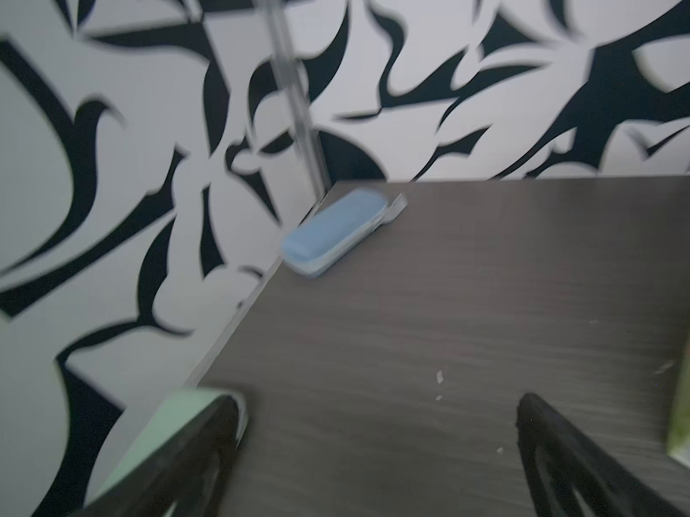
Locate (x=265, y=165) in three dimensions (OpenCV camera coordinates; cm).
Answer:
(-13.4, -15.2, 51.4)

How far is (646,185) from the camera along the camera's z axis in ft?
1.274

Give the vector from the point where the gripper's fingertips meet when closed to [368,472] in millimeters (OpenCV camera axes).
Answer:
(10, 105, 129)

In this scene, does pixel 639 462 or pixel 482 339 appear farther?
pixel 482 339

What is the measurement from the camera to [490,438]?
21.7 centimetres

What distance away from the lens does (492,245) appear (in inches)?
14.52

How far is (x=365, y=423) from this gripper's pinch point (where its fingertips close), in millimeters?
176

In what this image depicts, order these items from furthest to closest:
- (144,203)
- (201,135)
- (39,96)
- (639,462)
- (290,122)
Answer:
1. (290,122)
2. (201,135)
3. (144,203)
4. (39,96)
5. (639,462)

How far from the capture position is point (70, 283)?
290mm

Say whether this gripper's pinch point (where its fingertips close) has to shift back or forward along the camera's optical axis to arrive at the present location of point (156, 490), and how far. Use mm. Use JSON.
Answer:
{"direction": "back", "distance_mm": 28}

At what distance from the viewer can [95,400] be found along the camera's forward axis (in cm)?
31.3

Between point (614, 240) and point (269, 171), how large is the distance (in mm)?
522

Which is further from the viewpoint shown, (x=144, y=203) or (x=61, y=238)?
(x=144, y=203)

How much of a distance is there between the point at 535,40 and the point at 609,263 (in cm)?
32.4

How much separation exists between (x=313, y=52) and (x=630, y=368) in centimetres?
59.3

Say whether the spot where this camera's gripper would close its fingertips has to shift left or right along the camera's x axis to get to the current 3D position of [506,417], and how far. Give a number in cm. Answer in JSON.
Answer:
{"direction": "right", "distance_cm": 12.1}

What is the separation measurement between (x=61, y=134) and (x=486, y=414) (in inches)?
16.77

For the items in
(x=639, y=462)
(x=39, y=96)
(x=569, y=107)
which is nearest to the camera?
(x=639, y=462)

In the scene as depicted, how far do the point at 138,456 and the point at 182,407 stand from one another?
3.7 cm

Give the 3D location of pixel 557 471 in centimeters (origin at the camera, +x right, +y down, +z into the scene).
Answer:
(5.5, 5.1, 7.1)

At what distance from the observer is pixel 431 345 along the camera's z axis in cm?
28.7

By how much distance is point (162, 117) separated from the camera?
34.9 cm

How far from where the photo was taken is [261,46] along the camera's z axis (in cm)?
47.9

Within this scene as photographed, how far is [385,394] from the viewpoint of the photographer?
264mm

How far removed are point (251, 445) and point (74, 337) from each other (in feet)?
0.620

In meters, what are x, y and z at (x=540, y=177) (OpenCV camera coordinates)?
(0.337, -0.130, 0.462)
